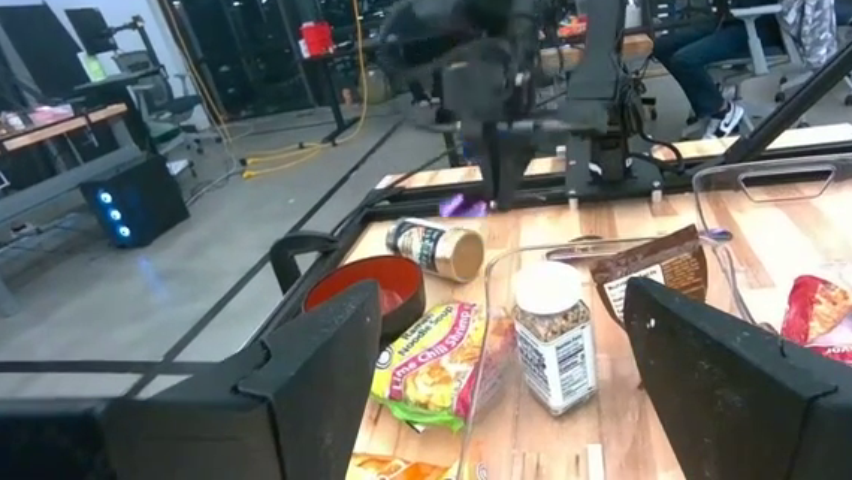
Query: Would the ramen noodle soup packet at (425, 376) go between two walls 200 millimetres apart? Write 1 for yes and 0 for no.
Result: 1
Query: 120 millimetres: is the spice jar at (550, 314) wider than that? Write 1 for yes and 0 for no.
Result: 0
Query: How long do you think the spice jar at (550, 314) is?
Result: 111 millimetres.
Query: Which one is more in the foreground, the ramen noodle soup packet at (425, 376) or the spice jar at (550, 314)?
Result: The spice jar.
